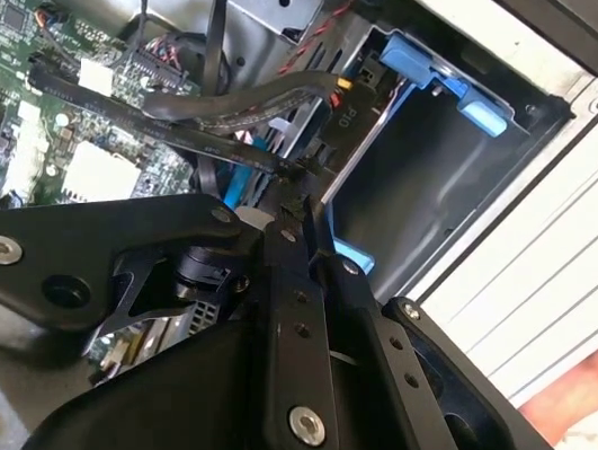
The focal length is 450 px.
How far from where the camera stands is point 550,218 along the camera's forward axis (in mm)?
348

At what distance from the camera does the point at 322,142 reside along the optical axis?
16.0 centimetres

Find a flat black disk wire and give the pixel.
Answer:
(187, 137)

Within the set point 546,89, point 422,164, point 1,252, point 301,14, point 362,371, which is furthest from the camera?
point 422,164

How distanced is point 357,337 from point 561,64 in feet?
0.33

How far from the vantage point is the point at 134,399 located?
6.2 cm

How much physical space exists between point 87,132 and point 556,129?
0.27 m

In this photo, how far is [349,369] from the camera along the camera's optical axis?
8.9cm

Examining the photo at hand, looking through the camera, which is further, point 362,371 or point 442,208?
point 442,208

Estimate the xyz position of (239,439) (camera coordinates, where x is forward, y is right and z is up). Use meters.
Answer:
(0.065, -0.009, -0.032)

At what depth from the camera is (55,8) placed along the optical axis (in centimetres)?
25.6

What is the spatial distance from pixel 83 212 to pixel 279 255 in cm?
4.5

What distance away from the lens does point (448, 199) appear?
19.4 cm

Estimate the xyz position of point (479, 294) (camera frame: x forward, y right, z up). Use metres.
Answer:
(0.385, 0.153, -0.060)

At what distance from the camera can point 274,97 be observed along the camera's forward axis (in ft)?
0.48

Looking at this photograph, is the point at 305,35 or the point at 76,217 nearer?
the point at 76,217

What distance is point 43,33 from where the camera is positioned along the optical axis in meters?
0.26
